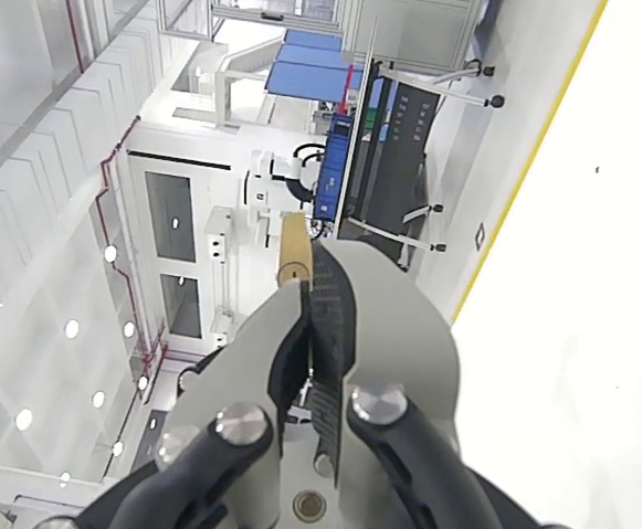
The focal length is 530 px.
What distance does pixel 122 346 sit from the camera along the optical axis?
261.88 inches

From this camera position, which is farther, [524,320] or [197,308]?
[197,308]

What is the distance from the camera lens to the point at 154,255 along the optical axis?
6.781 metres

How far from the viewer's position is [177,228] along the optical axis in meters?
6.724

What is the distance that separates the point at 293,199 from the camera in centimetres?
465.2

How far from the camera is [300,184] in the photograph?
439.3 cm

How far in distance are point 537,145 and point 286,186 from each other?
252.9cm

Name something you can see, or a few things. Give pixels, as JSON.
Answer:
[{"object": "brass key", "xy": [291, 249]}]

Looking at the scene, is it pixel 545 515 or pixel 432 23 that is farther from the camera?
pixel 432 23

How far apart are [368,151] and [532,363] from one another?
3020mm

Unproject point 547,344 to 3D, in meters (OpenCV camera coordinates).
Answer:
(0.168, 0.057, 0.400)

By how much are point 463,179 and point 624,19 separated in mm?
2957

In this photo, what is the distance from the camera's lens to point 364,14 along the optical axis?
10.002ft

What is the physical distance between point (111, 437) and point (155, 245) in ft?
8.438

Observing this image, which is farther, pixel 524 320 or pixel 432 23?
pixel 432 23

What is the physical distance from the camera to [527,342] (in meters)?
0.432

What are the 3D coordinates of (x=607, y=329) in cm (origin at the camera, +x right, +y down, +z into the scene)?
(17.3, 3.8, 32.8)

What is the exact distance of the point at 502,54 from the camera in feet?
9.185
